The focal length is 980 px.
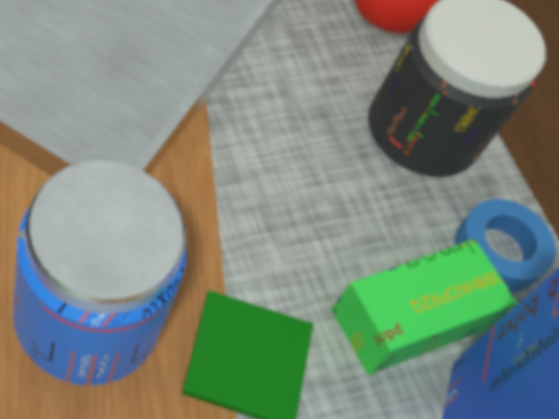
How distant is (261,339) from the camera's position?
584mm

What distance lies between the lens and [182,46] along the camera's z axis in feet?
2.232

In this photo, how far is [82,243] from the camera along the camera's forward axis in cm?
46.8

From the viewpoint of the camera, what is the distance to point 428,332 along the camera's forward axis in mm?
578

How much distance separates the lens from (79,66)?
650 mm

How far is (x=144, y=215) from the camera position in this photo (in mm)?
485
